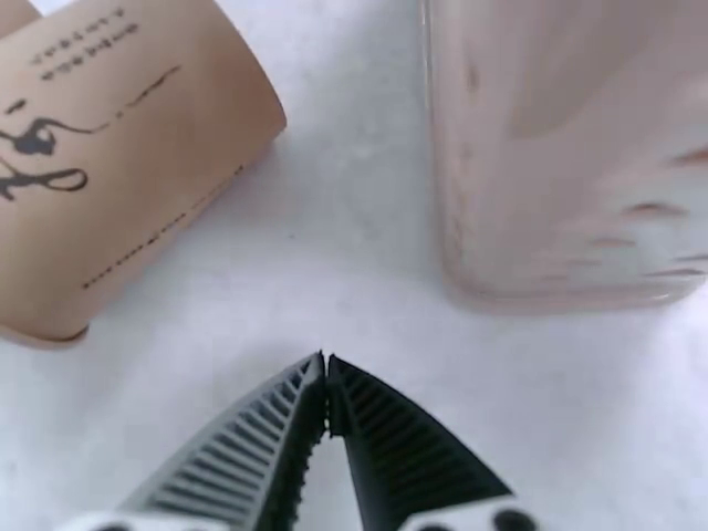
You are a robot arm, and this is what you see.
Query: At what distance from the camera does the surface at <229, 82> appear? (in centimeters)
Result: 14.6 cm
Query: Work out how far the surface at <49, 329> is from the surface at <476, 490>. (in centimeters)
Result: 13.1 cm
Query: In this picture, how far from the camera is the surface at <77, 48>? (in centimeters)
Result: 13.7 cm
